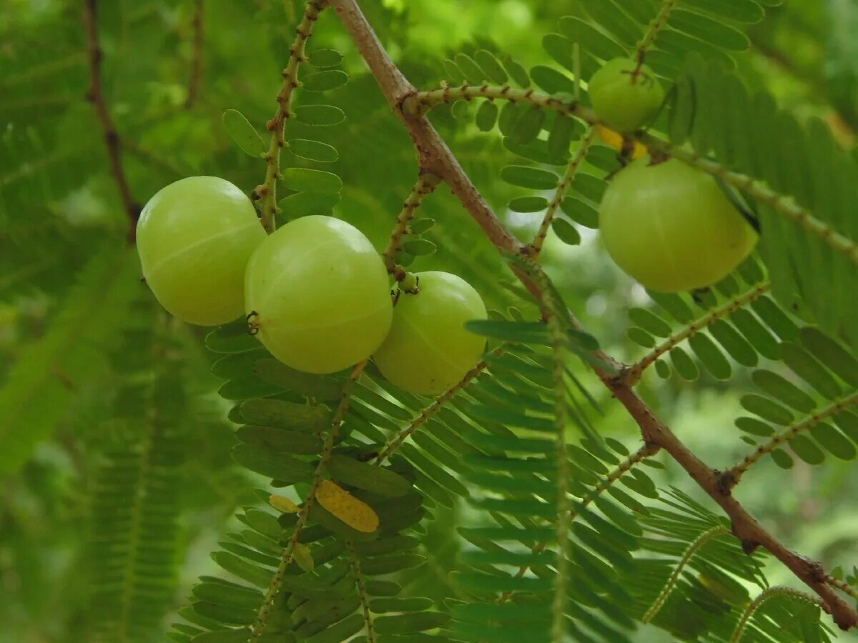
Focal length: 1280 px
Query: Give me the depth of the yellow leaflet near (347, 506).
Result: 24.0 cm.
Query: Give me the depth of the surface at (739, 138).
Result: 19.2 cm.
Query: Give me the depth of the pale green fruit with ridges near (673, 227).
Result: 19.1 cm.
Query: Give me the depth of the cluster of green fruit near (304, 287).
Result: 21.0 cm.
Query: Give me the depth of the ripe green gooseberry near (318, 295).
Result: 21.0 cm.
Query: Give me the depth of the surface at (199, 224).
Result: 22.0 cm.
